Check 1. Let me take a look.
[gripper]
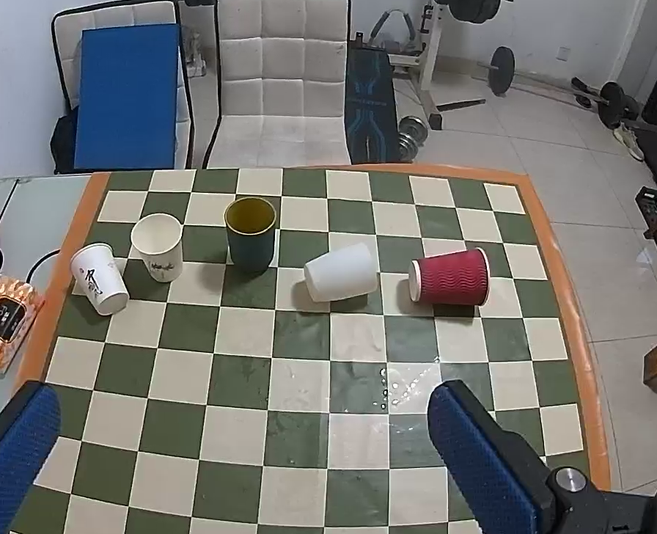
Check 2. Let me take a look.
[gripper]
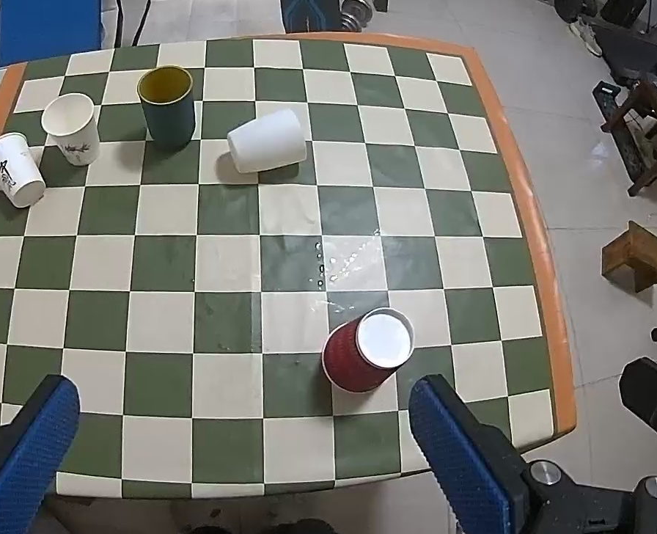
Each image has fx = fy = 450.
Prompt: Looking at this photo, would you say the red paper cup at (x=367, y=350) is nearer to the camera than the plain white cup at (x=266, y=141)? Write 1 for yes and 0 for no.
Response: 1

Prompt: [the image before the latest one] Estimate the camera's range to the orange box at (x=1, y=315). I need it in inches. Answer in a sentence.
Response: The depth of the orange box at (x=1, y=315) is 20.5 inches.

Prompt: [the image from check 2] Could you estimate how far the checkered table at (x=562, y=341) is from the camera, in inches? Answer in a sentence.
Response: The range from the camera to the checkered table at (x=562, y=341) is 23.6 inches.

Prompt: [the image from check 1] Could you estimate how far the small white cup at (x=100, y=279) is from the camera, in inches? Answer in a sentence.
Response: The small white cup at (x=100, y=279) lies at roughly 22.6 inches from the camera.

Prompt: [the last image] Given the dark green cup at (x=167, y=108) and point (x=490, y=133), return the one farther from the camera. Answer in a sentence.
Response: Between the dark green cup at (x=167, y=108) and point (x=490, y=133), the greater distance from the camera belongs to point (x=490, y=133).

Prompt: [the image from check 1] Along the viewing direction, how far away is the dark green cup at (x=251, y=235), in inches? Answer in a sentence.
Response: The estimated depth of the dark green cup at (x=251, y=235) from the camera is 23.5 inches.

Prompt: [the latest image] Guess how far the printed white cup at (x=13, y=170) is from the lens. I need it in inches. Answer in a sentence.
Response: From the lens, the printed white cup at (x=13, y=170) is about 18.5 inches away.

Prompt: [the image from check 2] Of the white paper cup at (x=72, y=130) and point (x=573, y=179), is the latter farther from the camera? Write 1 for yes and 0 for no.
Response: 1

